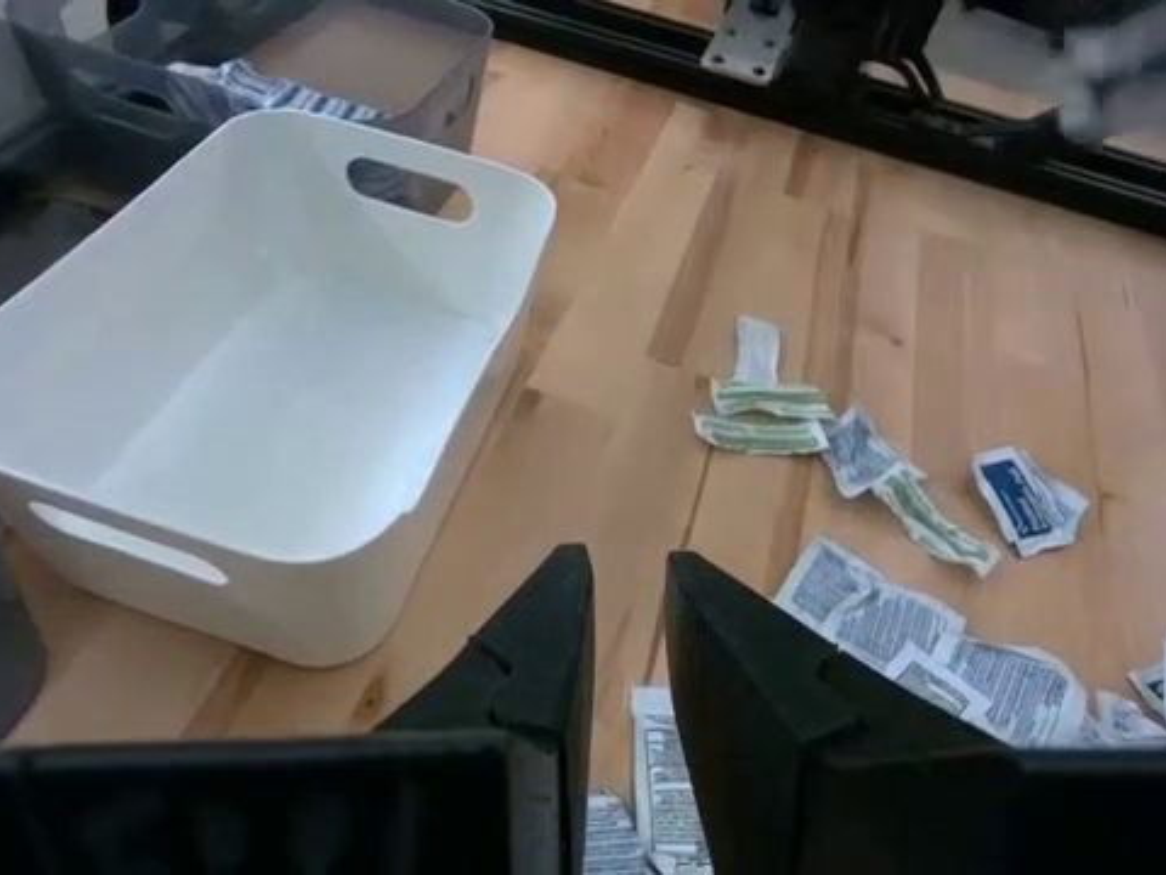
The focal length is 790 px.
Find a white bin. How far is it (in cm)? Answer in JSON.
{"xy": [244, 365], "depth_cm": 36.8}
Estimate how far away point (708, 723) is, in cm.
8.5
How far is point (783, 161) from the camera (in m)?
0.599
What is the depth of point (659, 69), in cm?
59.8
